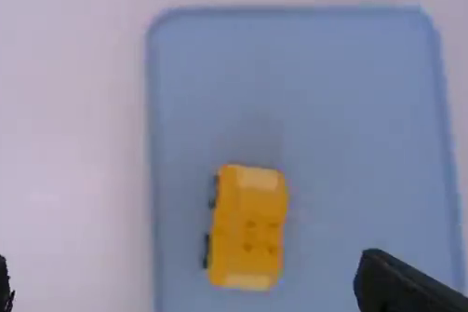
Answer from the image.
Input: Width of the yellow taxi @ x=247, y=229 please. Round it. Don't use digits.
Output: Six centimetres
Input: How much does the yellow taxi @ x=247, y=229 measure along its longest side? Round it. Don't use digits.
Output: Nine centimetres
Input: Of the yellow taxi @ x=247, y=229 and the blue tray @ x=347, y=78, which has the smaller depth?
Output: The yellow taxi
